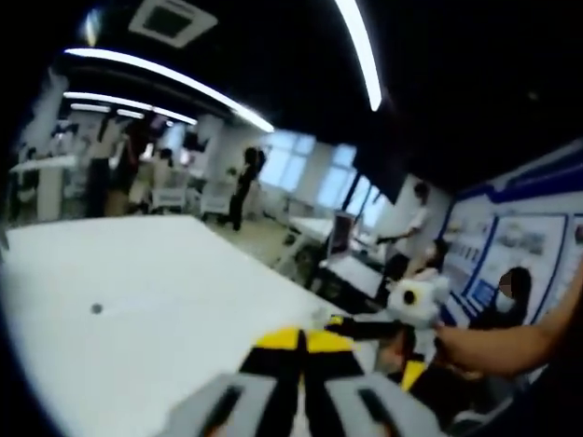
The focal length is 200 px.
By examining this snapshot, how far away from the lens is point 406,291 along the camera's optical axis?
0.23m

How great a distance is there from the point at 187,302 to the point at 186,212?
2607 mm

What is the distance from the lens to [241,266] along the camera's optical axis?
77.1 cm

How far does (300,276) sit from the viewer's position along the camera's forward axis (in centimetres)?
230.2

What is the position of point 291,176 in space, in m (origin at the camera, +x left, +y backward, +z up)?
(0.005, -4.578, 0.994)

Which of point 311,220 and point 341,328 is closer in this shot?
point 341,328

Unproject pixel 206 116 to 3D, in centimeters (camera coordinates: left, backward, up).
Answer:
(254.4, -487.7, 309.2)

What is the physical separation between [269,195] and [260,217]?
58.0 centimetres

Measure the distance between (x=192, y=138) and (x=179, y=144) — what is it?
2623mm

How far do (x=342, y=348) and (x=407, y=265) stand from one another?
6.507ft

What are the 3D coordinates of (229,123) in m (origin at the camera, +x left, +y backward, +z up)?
(1.950, -5.352, 2.966)

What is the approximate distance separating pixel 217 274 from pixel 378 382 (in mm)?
678

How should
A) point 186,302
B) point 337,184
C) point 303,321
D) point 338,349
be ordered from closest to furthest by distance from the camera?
point 338,349 → point 186,302 → point 303,321 → point 337,184

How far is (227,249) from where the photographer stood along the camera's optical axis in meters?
0.86

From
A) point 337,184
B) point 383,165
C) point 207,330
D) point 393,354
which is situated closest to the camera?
point 393,354

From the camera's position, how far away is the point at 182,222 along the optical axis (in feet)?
3.15

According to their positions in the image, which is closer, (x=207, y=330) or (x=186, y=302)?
(x=207, y=330)

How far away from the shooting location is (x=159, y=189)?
199.5 centimetres

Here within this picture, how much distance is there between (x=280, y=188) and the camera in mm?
4651

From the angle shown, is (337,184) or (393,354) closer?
(393,354)

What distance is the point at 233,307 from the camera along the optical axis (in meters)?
0.51

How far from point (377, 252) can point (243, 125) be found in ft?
16.50

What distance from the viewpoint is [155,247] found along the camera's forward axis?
0.62m
